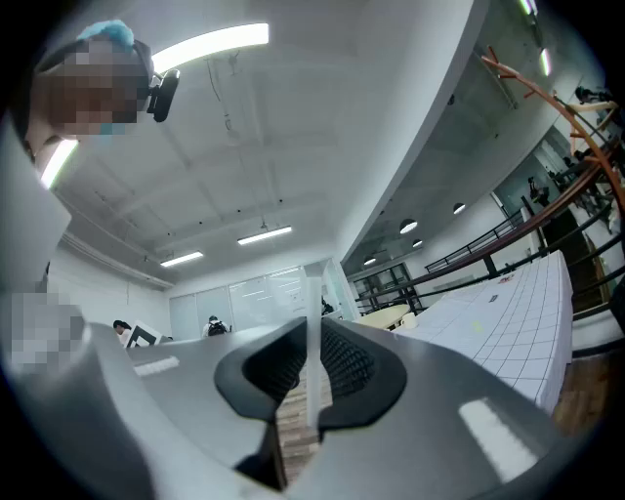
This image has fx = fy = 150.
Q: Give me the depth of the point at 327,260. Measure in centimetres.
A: 428.9 centimetres from the camera.
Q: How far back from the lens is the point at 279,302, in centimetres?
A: The point at 279,302 sits about 364.6 centimetres away.
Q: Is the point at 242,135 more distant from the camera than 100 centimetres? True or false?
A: true
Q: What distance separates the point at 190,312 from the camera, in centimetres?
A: 326.7 centimetres or so.
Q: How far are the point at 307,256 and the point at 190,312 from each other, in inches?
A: About 150.4 inches.
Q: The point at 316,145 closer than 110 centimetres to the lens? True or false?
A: false
